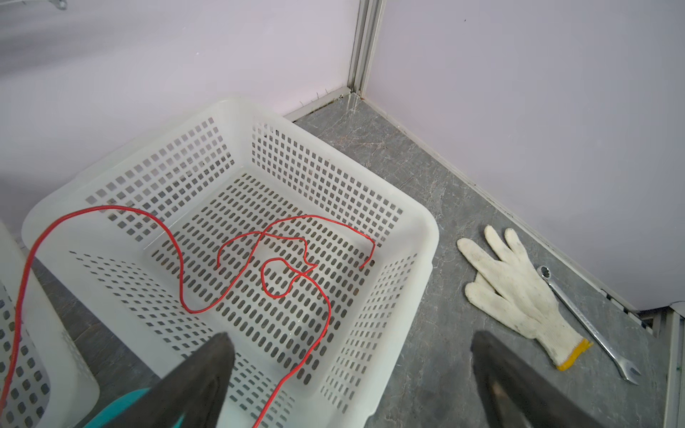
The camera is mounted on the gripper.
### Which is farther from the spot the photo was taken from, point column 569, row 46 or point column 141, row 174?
point column 569, row 46

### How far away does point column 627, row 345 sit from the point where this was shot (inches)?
14.3 in

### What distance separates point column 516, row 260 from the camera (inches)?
15.6 in

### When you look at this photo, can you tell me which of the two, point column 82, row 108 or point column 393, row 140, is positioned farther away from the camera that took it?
point column 393, row 140

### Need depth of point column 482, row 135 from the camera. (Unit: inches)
18.7 in

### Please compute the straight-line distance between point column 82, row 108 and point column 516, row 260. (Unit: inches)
24.7 in

